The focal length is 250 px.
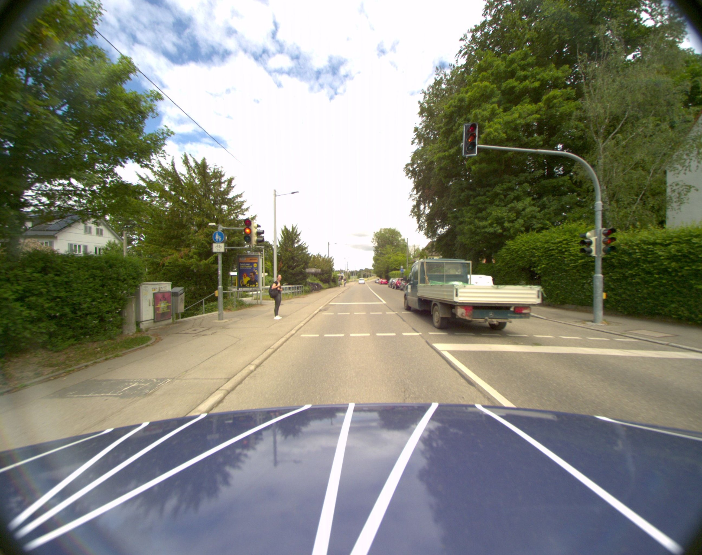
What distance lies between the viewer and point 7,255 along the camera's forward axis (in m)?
4.49

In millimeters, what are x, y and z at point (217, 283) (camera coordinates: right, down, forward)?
(-6825, 171, 12461)

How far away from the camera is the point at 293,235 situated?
23.7 m

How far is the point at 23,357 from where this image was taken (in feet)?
15.0

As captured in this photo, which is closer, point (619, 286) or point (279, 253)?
point (619, 286)

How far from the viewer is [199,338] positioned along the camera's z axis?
688 cm

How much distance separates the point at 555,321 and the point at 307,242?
72.3 feet

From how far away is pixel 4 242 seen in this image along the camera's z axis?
13.5ft

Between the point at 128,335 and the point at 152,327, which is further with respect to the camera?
the point at 152,327

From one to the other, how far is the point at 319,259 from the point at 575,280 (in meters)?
33.7

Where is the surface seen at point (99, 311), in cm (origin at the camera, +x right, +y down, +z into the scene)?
(-587, 72, 572)

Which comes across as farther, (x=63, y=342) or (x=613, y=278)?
(x=613, y=278)

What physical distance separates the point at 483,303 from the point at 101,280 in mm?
8428

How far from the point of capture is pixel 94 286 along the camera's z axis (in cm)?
560

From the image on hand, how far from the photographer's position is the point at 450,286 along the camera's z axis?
804 centimetres

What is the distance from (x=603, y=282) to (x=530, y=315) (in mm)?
8030

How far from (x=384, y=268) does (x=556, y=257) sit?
6744 centimetres

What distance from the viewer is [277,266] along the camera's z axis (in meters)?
21.0

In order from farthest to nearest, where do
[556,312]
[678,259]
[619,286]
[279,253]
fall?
[279,253] > [619,286] > [678,259] > [556,312]

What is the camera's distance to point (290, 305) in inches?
592

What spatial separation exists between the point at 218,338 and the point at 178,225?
719 centimetres

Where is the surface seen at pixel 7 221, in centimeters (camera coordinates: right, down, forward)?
(-553, -94, 395)

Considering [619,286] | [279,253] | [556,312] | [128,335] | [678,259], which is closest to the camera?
[556,312]
